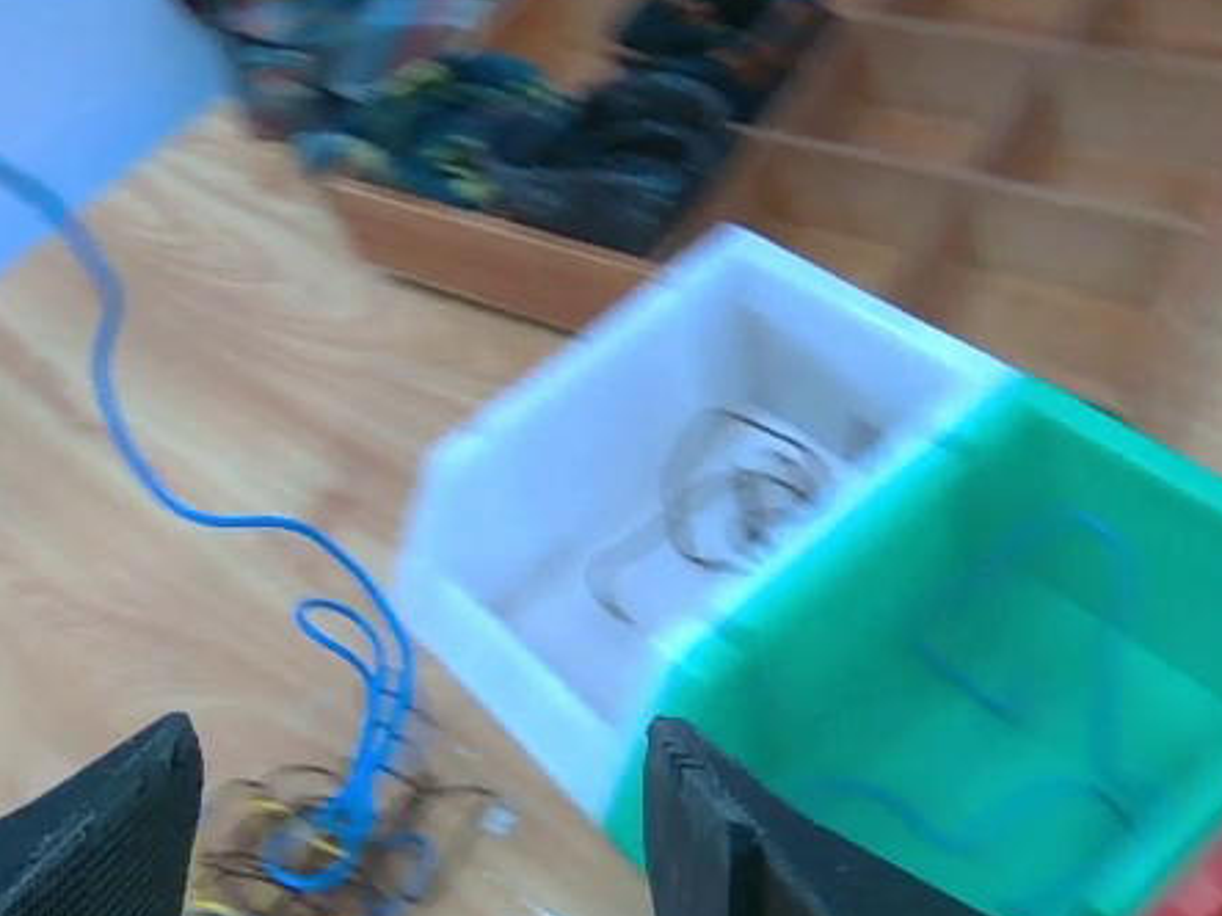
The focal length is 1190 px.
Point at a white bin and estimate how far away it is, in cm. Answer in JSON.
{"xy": [754, 376], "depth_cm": 45.7}
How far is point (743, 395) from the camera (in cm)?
46.4
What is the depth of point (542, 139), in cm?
49.8
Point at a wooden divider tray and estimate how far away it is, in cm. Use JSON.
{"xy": [1005, 144], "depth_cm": 48.2}
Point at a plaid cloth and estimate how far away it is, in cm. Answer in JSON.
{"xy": [324, 6], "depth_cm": 66.8}
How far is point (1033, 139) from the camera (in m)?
0.50
